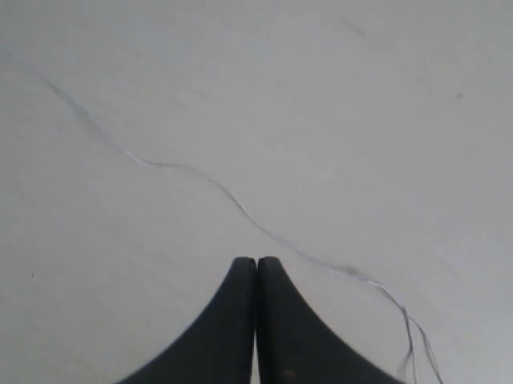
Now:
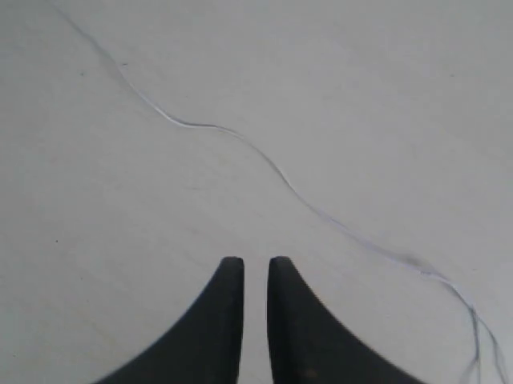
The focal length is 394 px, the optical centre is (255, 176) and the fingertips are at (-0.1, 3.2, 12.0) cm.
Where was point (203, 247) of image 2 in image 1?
[171, 272]
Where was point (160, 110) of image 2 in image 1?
[128, 152]
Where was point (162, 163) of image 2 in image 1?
[131, 200]
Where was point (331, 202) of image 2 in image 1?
[281, 223]
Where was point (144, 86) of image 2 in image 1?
[114, 132]
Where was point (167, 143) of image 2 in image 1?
[136, 181]
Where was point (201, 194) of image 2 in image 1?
[167, 225]
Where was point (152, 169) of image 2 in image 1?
[122, 205]
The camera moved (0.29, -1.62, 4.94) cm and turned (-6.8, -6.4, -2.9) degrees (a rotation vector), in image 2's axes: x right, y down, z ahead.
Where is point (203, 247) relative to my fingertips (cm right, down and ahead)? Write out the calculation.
Same point in image 1: (171, 272)
Lens distortion: small
Corrected for the turn = (171, 272) rotated by (6.8, 6.4, 2.9) degrees = (214, 219)
Shift in y = 219 - 247 = -28 px
Pixels from centre = 219 - 176 = 43 px
Depth = (focal length * move down - pixels from centre * move ahead) / shift = (394 * (-1.62) - 43 * 4.94) / (-28) = (-638.28 - 212.42) / (-28) = -850.7 / (-28) = 30.4 cm
Right of the camera = (x - centre x) * depth / focal length = (203 - 255) * 30.4 / 394 = -4.0 cm
Down from the camera = (y - centre y) * depth / focal length = (247 - 176) * 30.4 / 394 = 5.5 cm
From the fingertips = (right, down, depth) - fingertips = (-4.0, 5.5, 30.4) - (-0.1, 3.2, 12.0) = (-3.9, 2.3, 18.4) cm
Is that point where the fingertips would close? no
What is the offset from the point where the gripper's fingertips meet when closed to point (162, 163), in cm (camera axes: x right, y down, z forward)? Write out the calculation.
Same point in image 1: (131, 200)
Lens distortion: small
Corrected for the turn = (131, 200) rotated by (6.8, 6.4, 2.9) degrees = (178, 148)
Shift in x = 178 - 162 = 16 px
Pixels from centre = 178 - 255 = -77 px
Depth = (focal length * move right - pixels from centre * move ahead) / shift = (394 * 0.29 - (-77) * 4.94) / 16 = (114.26 - (-380.38)) / 16 = 494.64 / 16 = 30.9 cm
Right of the camera = (x - centre x) * depth / focal length = (162 - 255) * 30.9 / 394 = -7.3 cm
Down from the camera = (y - centre y) * depth / focal length = (163 - 176) * 30.9 / 394 = -1.0 cm
From the fingertips = (right, down, depth) - fingertips = (-7.3, -1.0, 30.9) - (-0.1, 3.2, 12.0) = (-7.2, -4.2, 18.9) cm
Is that point where the fingertips would close? no
